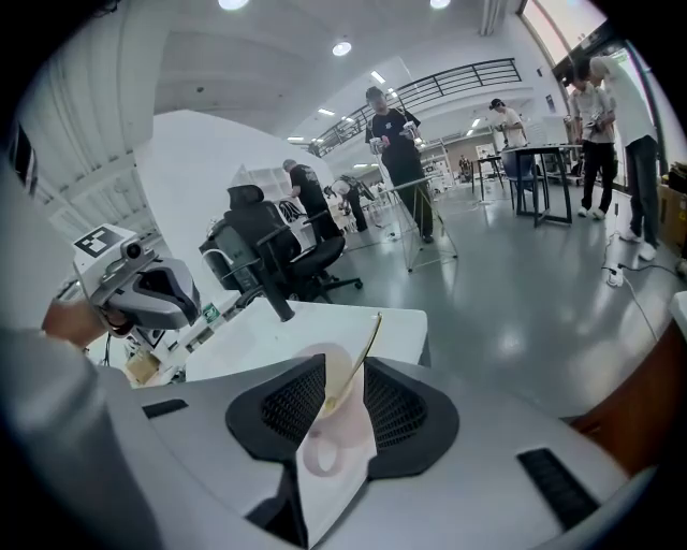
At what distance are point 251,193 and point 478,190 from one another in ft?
15.157

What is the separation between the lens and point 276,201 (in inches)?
99.15

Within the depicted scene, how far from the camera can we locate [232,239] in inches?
46.98

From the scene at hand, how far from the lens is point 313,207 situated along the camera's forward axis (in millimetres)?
2041

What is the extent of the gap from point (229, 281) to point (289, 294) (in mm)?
762

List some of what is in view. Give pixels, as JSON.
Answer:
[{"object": "spoon", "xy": [362, 355]}, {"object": "cup", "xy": [335, 435]}]

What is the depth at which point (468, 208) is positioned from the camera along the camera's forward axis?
212.9 centimetres

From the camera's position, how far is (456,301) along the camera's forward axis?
83.7 cm

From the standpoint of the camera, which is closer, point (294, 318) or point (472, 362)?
point (294, 318)

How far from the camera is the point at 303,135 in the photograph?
201.78 inches

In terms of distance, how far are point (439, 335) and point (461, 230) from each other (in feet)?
4.850

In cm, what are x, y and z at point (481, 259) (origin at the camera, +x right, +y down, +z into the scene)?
(106.4, -13.1, 103.6)

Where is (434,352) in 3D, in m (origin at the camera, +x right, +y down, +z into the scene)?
(0.408, 0.350, 0.643)

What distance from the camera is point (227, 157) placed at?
6.598 feet

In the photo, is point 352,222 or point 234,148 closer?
point 234,148

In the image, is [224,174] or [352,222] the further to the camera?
[352,222]

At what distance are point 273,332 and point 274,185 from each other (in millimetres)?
2988

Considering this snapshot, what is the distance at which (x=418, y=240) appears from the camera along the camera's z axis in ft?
5.873
